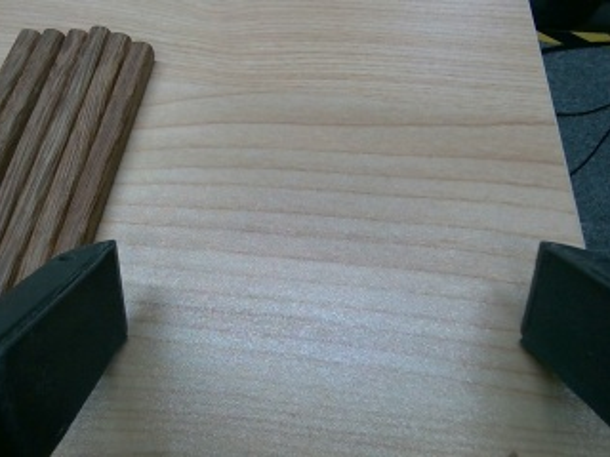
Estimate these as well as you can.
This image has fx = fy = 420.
Q1. Find the depth of the point at (447, 438). [cm] Digits only.
A1. 8.9

Q2. Based on this photo, what's the distance between the point at (342, 277) and the point at (447, 438) in cm? Digits only.
A2. 4.1

Q3. Which of the point at (170, 429) and the point at (164, 176) is the camera farther from?
A3. point at (164, 176)

Q4. Which object lies further away from the lens, the point at (490, 145) or the point at (52, 197)?
A4. point at (490, 145)

Q5. How much distance separates the camera from the point at (342, 277) in cm? Digits only.
A5. 10.4

